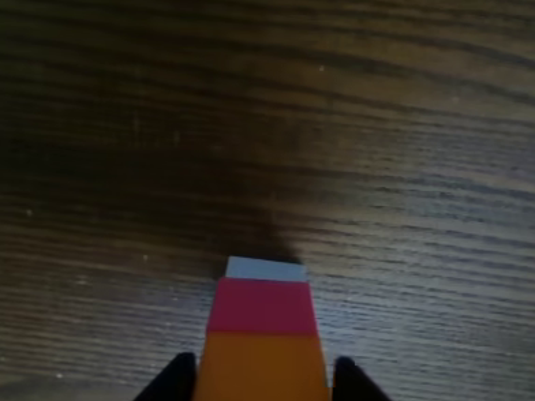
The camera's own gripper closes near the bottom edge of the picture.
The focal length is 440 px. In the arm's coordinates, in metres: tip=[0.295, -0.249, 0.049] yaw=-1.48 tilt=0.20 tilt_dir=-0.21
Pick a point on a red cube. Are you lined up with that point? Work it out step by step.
Red cube: pixel (261, 307)
Spot straight below the gripper: (258, 383)
Error right in the picture ≈ 0.001 m
Error up in the picture ≈ 0.006 m
Picture right, in the arm's axes = (cos(yaw), sin(yaw)) = (cos(-1.48), sin(-1.48)) = (0.091, -0.996)
Picture up, in the arm's axes = (-sin(yaw), cos(yaw)) = (0.996, 0.091)
Move = error right × picture right + error up × picture up = 0.001 × (0.091, -0.996) + 0.006 × (0.996, 0.091) = (0.006, 0.000) m
New position = tip + move = (0.295, -0.249) + (0.006, 0.000) = (0.301, -0.249) m
Distance to move = √(0.006² + 0.000²) = 0.006 m
Lined up (within 0.02 m)? 0.006 < 0.02, so yes
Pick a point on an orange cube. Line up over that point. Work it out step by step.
Orange cube: pixel (261, 390)
Spot straight below the gripper: (258, 383)
Error right in the picture ≈ 0.000 m
Error up in the picture ≈ 0.004 m
Picture right, in the arm's axes = (cos(yaw), sin(yaw)) = (cos(-1.48), sin(-1.48)) = (0.091, -0.996)
Picture up, in the arm's axes = (-sin(yaw), cos(yaw)) = (0.996, 0.091)
Move = error right × picture right + error up × picture up = 0.000 × (0.091, -0.996) + 0.004 × (0.996, 0.091) = (0.004, 0.000) m
New position = tip + move = (0.295, -0.249) + (0.004, 0.000) = (0.299, -0.249) m
Distance to move = √(0.004² + 0.000²) = 0.004 m
Lined up to begin with (within 0.02 m)? 0.004 < 0.02, so yes
